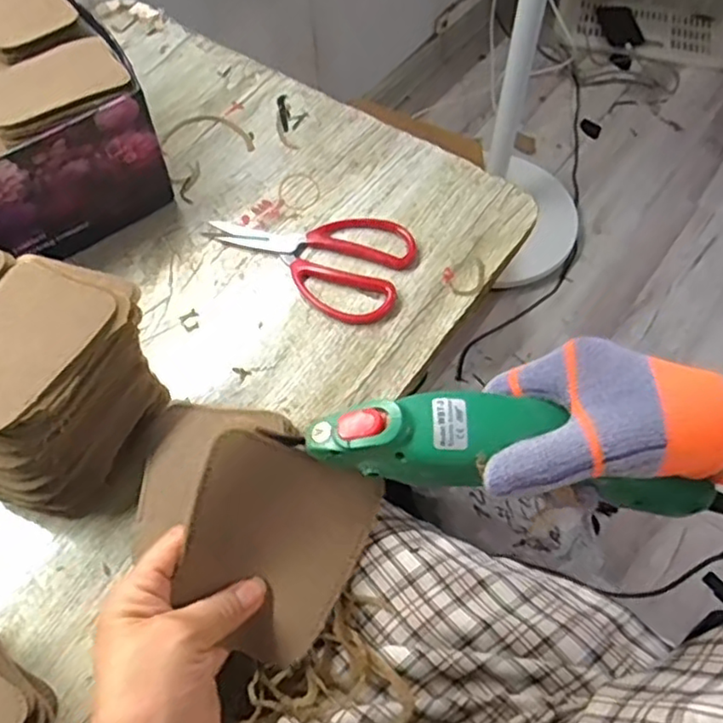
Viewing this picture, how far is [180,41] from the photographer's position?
30.86 inches

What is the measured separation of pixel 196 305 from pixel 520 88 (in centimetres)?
78.9

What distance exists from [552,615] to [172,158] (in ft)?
1.785

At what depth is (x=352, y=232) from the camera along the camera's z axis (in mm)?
610

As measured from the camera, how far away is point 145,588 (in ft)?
1.038

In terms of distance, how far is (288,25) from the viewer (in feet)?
3.709

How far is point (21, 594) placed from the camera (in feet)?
1.456

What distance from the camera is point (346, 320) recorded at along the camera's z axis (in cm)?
55.9

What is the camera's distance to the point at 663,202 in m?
1.387

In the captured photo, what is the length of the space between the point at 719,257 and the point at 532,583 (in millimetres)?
999

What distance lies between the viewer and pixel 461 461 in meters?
0.297

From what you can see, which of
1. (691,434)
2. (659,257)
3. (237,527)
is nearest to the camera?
(691,434)

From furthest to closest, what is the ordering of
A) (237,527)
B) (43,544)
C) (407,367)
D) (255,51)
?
(255,51) → (407,367) → (43,544) → (237,527)

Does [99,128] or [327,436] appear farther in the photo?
[99,128]

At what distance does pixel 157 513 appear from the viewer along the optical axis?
0.442 meters

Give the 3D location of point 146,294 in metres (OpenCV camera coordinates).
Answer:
(-0.188, -0.058, 0.580)

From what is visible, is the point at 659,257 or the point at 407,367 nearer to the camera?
the point at 407,367

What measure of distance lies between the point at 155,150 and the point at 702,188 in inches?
48.53

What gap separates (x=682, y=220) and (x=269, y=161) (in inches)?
41.19

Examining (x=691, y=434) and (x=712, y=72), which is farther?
(x=712, y=72)

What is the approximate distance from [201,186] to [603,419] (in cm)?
48.9

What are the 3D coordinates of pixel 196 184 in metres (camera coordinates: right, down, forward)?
(-0.163, -0.175, 0.654)

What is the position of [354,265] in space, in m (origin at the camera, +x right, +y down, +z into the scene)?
(-0.006, -0.085, 0.590)
